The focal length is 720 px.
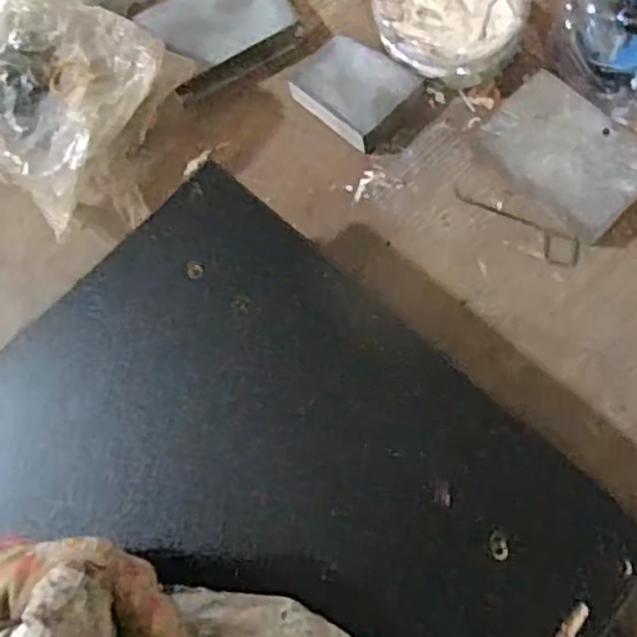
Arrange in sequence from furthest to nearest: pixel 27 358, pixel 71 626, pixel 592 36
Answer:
pixel 592 36 > pixel 27 358 > pixel 71 626

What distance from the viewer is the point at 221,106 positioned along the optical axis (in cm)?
47.7

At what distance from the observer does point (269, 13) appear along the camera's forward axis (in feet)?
1.574

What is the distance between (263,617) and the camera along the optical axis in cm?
30.0

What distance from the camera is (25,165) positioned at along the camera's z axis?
427 millimetres

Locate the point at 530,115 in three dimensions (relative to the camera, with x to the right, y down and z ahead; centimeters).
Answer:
(13.5, -13.0, 43.5)

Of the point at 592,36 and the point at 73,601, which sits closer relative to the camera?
the point at 73,601

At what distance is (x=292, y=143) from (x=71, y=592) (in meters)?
0.311

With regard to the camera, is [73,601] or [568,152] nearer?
[73,601]

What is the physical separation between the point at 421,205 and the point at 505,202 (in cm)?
5.3

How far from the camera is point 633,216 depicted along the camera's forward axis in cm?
43.0

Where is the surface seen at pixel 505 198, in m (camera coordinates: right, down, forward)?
(0.119, -0.077, 0.444)

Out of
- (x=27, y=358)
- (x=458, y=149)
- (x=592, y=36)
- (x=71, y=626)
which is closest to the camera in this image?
(x=71, y=626)

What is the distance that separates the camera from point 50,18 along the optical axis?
43.8 cm

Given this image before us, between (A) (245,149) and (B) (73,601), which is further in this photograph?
(A) (245,149)

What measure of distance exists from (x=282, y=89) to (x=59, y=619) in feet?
1.153

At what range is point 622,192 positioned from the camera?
16.18 inches

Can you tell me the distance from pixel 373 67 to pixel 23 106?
0.711 feet

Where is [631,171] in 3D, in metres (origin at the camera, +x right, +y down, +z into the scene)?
(0.190, -0.089, 0.413)

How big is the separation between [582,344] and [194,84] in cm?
29.5

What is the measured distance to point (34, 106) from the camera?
0.444m

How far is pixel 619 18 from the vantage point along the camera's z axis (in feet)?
1.261

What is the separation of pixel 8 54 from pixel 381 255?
0.257m
